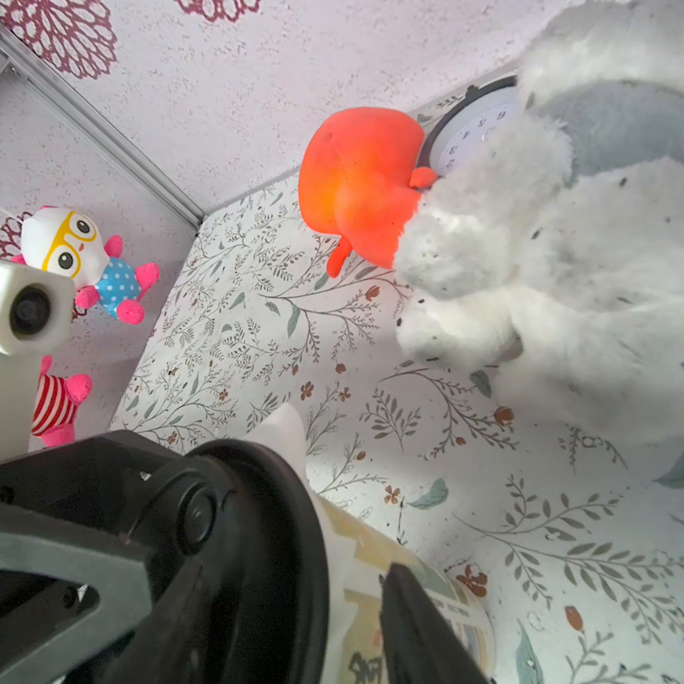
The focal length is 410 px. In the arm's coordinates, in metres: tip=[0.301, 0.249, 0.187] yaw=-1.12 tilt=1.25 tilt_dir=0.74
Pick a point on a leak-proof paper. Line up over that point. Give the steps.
Leak-proof paper: at (348, 588)
Where the gripper would land: (306, 592)
Gap right in the picture ≈ 0.001 m
Gap up in the picture ≈ 0.003 m
Picture right, in the arm's axes = (cos(yaw), sin(yaw)) = (cos(-1.12), sin(-1.12)) = (0.436, -0.900)
Picture up, in the arm's axes = (-sin(yaw), cos(yaw)) = (0.900, 0.436)
Move = gap right * picture right + gap up * picture up = 0.001 * (0.436, -0.900) + 0.003 * (0.900, 0.436) = (0.003, 0.000) m
Target = tip + move = (0.301, 0.249) + (0.003, 0.000) = (0.304, 0.249) m
Length of the move = sqrt(0.003^2 + 0.000^2) = 0.003 m
Lined up already (within 0.02 m)? 0.003 < 0.02, so yes
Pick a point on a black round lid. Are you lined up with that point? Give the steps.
Black round lid: at (272, 554)
Where the gripper would land: (306, 592)
Gap right in the picture ≈ -0.007 m
Gap up in the picture ≈ 0.008 m
Picture right, in the arm's axes = (cos(yaw), sin(yaw)) = (cos(-1.12), sin(-1.12)) = (0.436, -0.900)
Picture up, in the arm's axes = (-sin(yaw), cos(yaw)) = (0.900, 0.436)
Move = gap right * picture right + gap up * picture up = -0.007 * (0.436, -0.900) + 0.008 * (0.900, 0.436) = (0.004, 0.010) m
Target = tip + move = (0.301, 0.249) + (0.004, 0.010) = (0.305, 0.259) m
Length of the move = sqrt(0.004^2 + 0.010^2) = 0.011 m
Lined up (within 0.02 m)? 0.011 < 0.02, so yes
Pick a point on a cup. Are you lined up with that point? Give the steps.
Cup: at (463, 606)
Where the gripper would land: (306, 592)
Gap right in the picture ≈ -0.015 m (as if seen from straight overhead; perspective puts the point's pixel right of the landing spot)
Gap up in the picture ≈ 0.016 m (as if seen from straight overhead; perspective puts the point's pixel below the landing spot)
Picture right, in the arm's axes = (cos(yaw), sin(yaw)) = (cos(-1.12), sin(-1.12)) = (0.436, -0.900)
Picture up, in the arm's axes = (-sin(yaw), cos(yaw)) = (0.900, 0.436)
Move = gap right * picture right + gap up * picture up = -0.015 * (0.436, -0.900) + 0.016 * (0.900, 0.436) = (0.008, 0.020) m
Target = tip + move = (0.301, 0.249) + (0.008, 0.020) = (0.309, 0.269) m
Length of the move = sqrt(0.008^2 + 0.020^2) = 0.022 m
Lined up (within 0.02 m)? 0.022 >= 0.02, so no
